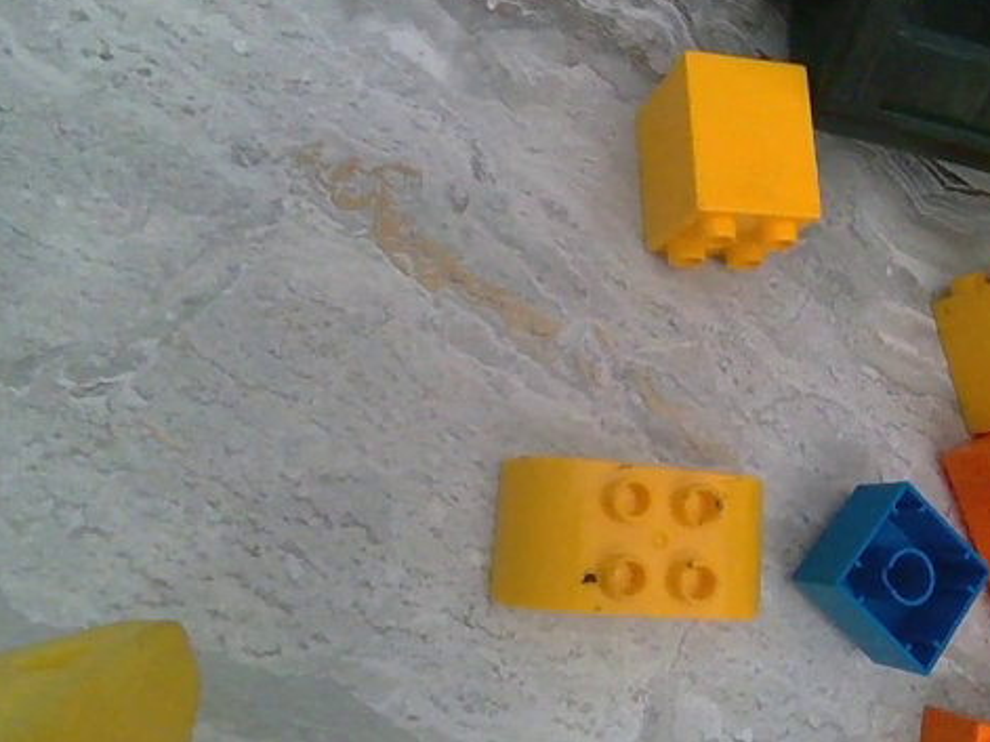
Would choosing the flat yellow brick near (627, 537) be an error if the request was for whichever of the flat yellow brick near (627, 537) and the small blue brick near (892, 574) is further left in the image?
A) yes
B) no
B) no
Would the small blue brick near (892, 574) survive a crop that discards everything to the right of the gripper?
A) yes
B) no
B) no
